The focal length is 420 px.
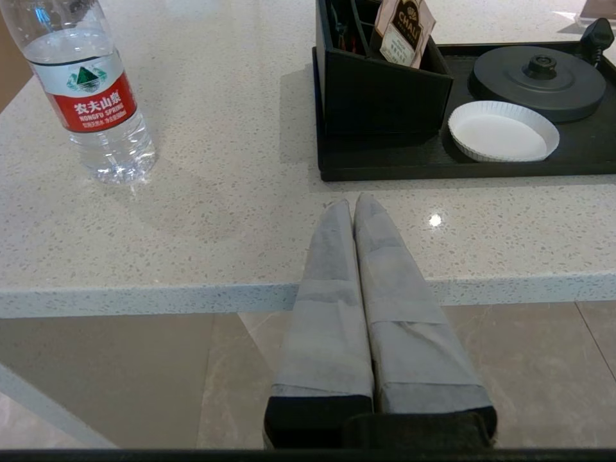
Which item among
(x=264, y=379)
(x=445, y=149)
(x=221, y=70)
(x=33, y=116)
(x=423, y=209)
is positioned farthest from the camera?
(x=264, y=379)

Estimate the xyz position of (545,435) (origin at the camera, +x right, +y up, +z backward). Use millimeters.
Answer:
(605, -521, -1029)

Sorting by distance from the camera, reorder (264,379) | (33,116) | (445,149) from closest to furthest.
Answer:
1. (445,149)
2. (33,116)
3. (264,379)

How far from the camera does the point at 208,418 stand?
3.659 ft

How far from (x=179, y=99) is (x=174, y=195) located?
0.526ft

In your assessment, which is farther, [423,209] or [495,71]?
[495,71]

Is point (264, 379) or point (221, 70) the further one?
point (264, 379)

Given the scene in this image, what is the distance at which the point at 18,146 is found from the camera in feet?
1.393

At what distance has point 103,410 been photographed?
610 mm

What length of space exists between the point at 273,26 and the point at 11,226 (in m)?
0.442

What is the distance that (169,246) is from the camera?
33.1 cm

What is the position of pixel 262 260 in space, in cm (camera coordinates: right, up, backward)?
(-3.5, -2.2, -31.9)

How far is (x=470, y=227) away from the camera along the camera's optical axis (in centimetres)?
33.8

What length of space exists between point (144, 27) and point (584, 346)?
4.403 ft

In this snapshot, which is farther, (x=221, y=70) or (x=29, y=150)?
(x=221, y=70)

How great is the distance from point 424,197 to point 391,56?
0.445 ft

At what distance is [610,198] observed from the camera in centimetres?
35.9

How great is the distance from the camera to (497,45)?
52.8cm

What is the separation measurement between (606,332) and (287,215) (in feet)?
4.191

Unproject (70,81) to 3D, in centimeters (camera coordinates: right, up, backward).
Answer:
(-16.7, 10.6, -29.4)

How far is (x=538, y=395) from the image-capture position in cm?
109.0

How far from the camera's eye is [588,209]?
0.350m

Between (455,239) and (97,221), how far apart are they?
0.976ft
